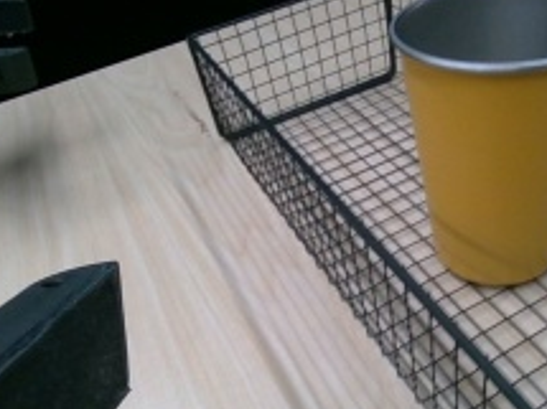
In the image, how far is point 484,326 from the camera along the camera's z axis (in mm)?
228

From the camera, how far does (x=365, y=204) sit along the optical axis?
0.316 m

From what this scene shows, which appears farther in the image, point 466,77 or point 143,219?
point 143,219

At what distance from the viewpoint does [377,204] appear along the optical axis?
31.3 cm

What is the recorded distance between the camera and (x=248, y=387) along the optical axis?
23.5 centimetres

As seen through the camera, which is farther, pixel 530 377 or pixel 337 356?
pixel 337 356

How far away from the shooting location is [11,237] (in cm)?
36.8

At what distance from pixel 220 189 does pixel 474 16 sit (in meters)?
0.187

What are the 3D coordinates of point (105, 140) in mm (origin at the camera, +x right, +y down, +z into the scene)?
(-127, -48, 448)

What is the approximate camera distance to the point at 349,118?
0.395 meters

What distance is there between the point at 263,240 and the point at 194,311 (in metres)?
0.057

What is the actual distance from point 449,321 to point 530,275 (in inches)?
4.67

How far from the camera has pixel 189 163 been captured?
1.290 ft

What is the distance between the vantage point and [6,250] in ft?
1.174

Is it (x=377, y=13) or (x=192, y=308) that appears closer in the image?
(x=192, y=308)

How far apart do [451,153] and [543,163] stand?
33 mm

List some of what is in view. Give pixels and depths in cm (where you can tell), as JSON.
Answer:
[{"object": "basket wall", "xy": [309, 224]}, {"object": "cup", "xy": [505, 140], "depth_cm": 18.5}]

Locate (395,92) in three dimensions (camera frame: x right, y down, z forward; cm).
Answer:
(9.2, -8.3, 41.1)
